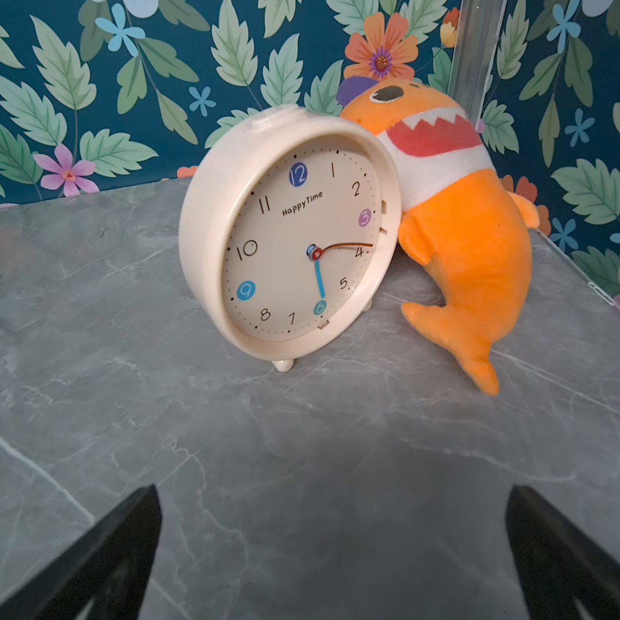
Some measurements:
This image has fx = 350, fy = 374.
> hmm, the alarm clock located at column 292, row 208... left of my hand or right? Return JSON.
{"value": "left"}
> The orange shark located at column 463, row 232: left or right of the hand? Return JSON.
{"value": "right"}
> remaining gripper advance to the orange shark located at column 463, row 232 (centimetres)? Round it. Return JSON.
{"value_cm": 14}
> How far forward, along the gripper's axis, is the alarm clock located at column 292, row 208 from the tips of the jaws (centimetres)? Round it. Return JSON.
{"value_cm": 11}
